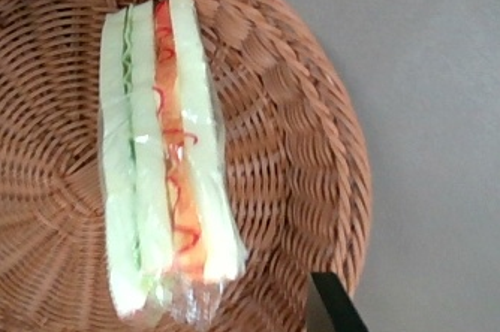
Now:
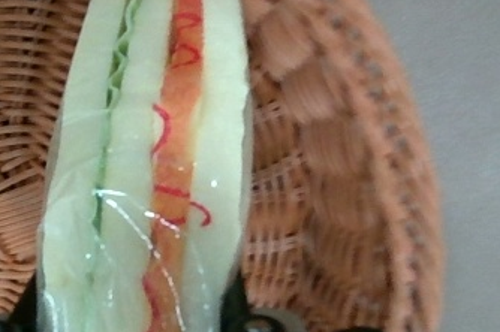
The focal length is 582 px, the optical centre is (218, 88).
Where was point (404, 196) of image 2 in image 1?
[326, 100]
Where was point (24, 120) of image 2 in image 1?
[81, 116]
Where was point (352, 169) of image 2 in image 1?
[294, 93]
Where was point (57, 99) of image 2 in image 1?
[97, 96]
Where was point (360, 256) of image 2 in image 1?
[315, 148]
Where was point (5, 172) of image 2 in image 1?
[76, 155]
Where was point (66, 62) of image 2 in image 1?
[97, 72]
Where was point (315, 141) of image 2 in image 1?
[271, 82]
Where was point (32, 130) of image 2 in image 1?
[87, 122]
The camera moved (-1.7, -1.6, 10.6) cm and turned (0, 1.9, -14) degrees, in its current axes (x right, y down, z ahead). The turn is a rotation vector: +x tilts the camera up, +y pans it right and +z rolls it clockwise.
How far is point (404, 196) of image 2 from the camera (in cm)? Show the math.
Same point in image 1: (326, 100)
Lens distortion: small
With the camera's turn undone = (326, 100) rotated by (0, -1.9, 14) degrees = (300, 123)
Parallax in x = 300 − 404 = -104 px
Pixels from centre = 300 − 218 = 82 px
Depth = (focal length × move right − pixels from centre × move ahead) / parallax = (582 × (-1.7) − 82 × 10.6) / (-104) = (-989.4 − 869.2) / (-104) = -1858.6 / (-104) = 17.9 cm
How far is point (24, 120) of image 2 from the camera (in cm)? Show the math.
Same point in image 1: (81, 116)
Lens distortion: small
With the camera's turn undone = (81, 116) rotated by (0, -1.9, 14) degrees = (58, 80)
Parallax in y = 80 − 120 = -40 px
Pixels from centre = 80 − 88 = -8 px
Depth = (focal length × move down − pixels from centre × move ahead) / parallax = (582 × (-1.6) − (-8) × 10.6) / (-40) = (-931.2 − (-84.8)) / (-40) = -846.4 / (-40) = 21.2 cm
